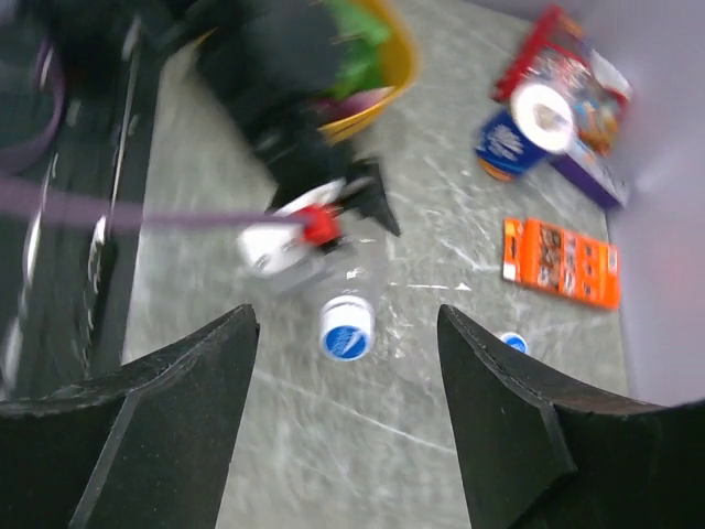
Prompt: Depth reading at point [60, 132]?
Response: approx. 18.8 in

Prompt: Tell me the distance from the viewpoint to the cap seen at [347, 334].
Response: approx. 9.6 in

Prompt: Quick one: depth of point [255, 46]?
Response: approx. 8.6 in

